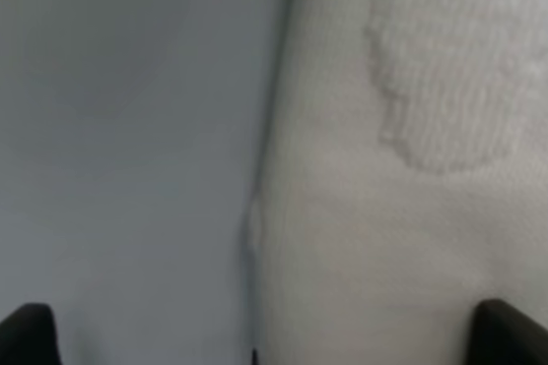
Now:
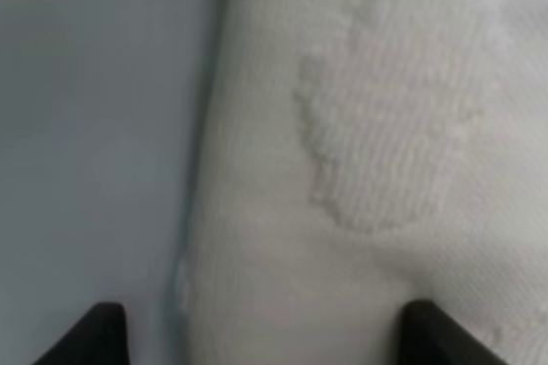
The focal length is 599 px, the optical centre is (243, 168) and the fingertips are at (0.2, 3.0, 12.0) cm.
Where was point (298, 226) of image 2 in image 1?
[367, 166]
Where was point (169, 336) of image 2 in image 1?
[239, 272]
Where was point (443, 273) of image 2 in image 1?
[517, 222]
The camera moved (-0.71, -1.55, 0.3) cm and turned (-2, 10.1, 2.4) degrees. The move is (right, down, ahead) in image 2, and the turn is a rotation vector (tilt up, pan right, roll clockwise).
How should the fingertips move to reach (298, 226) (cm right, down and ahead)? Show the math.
Same point in image 1: (367, 166)
Lens distortion: small
With the camera's turn undone = (367, 166) rotated by (2, -10.1, -2.4) degrees = (259, 142)
Parallax in y = 142 - 226 = -84 px
Pixels from centre = 142 - 168 = -26 px
Depth = (focal length × move down - pixels from centre × move ahead) / parallax = (599 × (-1.55) - (-26) × 0.3) / (-84) = (-928.45 - (-7.8)) / (-84) = -920.65 / (-84) = 11.0 cm
Right of the camera = (x - centre x) × depth / focal length = (298 - 243) × 11.0 / 599 = 1.0 cm
Down from the camera = (y - centre y) × depth / focal length = (226 - 168) × 11.0 / 599 = 1.1 cm
Offset = (right, down, depth) - fingertips = (1.0, 1.1, 11.0) - (0.2, 3.0, 12.0) = (0.8, -1.9, -1.0) cm
Would closing now pinch that exact spot? no
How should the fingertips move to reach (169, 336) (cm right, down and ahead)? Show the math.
Same point in image 1: (239, 272)
Lens distortion: small
With the camera's turn undone = (239, 272) rotated by (2, -10.1, -2.4) degrees = (137, 254)
Parallax in y = 254 - 336 = -82 px
Pixels from centre = 254 - 168 = 86 px
Depth = (focal length × move down - pixels from centre × move ahead) / parallax = (599 × (-1.55) - 86 × 0.3) / (-82) = (-928.45 - 25.8) / (-82) = -954.25 / (-82) = 11.6 cm
Right of the camera = (x - centre x) × depth / focal length = (169 - 243) × 11.6 / 599 = -1.4 cm
Down from the camera = (y - centre y) × depth / focal length = (336 - 168) × 11.6 / 599 = 3.3 cm
Offset = (right, down, depth) - fingertips = (-1.4, 3.3, 11.6) - (0.2, 3.0, 12.0) = (-1.6, 0.3, -0.4) cm
Would closing now pinch that exact spot? yes
